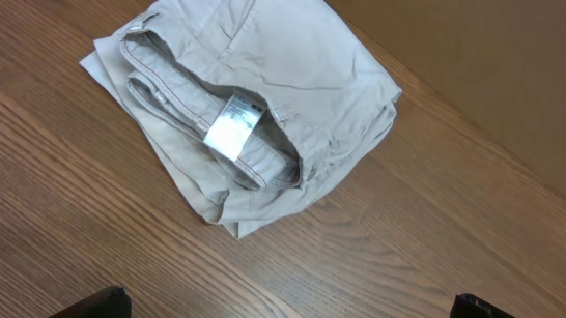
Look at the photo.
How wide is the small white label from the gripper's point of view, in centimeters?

3.4 cm

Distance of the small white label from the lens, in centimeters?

33.4 cm

